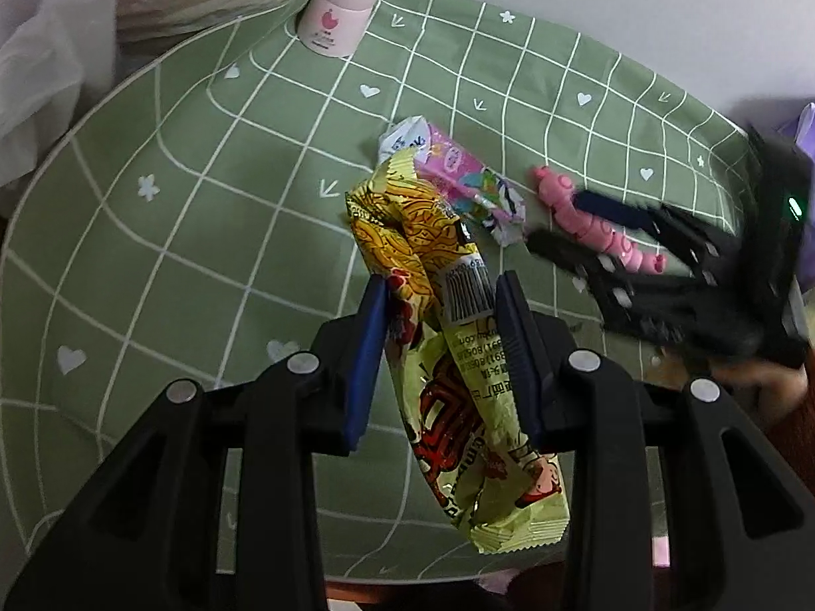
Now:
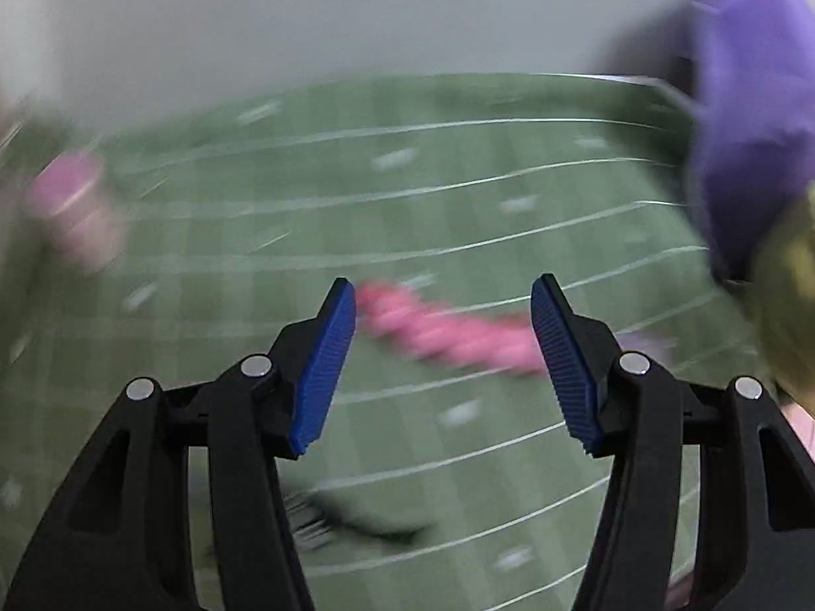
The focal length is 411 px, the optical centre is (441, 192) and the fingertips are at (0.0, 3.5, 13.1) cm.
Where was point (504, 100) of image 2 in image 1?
[669, 103]
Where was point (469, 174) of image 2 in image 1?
[626, 138]
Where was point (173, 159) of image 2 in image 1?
[422, 13]
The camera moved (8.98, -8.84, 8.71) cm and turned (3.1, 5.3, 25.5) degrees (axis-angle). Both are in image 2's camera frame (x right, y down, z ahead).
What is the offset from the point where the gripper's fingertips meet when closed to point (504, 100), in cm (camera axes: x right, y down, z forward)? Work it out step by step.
Same point in image 1: (669, 103)
Lens distortion: too large to triangulate
Estimated depth: about 33.1 cm
Right of the camera: about 5.2 cm
Down from the camera: about -7.6 cm
From the fingertips = (right, down, depth) - fingertips = (5.2, -7.6, 33.1) - (0.0, 3.5, 13.1) = (5.2, -11.1, 20.0) cm
If I closed now, would that point be between the fingertips? no
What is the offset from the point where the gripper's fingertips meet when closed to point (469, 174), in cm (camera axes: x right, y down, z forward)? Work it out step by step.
Same point in image 1: (626, 138)
Lens distortion: too large to triangulate
Estimated depth: about 32.2 cm
Right of the camera = (x - centre x) * depth / focal length = (469 - 441) * 32.2 / 411 = 2.2 cm
Down from the camera = (y - centre y) * depth / focal length = (174 - 192) * 32.2 / 411 = -1.4 cm
From the fingertips = (right, down, depth) - fingertips = (2.2, -1.4, 32.2) - (0.0, 3.5, 13.1) = (2.2, -4.9, 19.1) cm
If I closed now, would that point be between the fingertips? no
